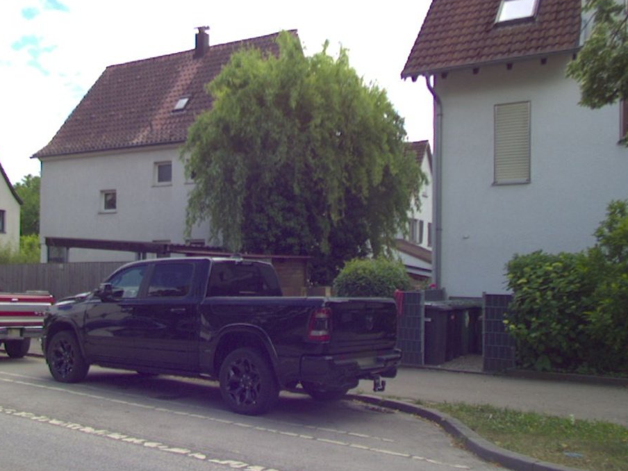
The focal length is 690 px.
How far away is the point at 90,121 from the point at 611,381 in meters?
22.3

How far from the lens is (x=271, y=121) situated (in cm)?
1714

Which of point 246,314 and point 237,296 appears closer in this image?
point 246,314

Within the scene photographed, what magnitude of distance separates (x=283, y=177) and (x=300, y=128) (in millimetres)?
1335

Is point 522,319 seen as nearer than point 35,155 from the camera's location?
Yes

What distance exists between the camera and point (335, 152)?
18.8 metres

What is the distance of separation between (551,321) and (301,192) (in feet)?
28.1

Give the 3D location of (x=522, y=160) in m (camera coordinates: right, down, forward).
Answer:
(4.16, -1.47, 14.92)

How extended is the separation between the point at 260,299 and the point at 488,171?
8216 mm

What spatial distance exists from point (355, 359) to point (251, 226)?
10.2 m

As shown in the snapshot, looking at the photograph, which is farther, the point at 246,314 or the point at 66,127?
the point at 66,127

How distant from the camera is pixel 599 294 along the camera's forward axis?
11.2 metres

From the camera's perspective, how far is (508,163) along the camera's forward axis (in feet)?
49.4

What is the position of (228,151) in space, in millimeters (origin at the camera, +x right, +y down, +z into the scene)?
(-2190, -2081, 17576)

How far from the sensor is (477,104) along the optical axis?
1535 centimetres

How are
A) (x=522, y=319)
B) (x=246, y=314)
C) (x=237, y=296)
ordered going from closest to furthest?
(x=246, y=314)
(x=237, y=296)
(x=522, y=319)

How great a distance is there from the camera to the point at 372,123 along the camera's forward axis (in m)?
19.5

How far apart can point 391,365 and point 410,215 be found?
36.4ft

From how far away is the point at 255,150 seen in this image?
17.0m

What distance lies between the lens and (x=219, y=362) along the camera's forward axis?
8.57m

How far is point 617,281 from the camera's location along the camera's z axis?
10587 millimetres

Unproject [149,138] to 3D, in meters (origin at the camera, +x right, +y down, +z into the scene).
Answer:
(-5.88, -3.35, 24.18)

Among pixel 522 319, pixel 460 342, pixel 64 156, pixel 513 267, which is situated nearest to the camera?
pixel 522 319
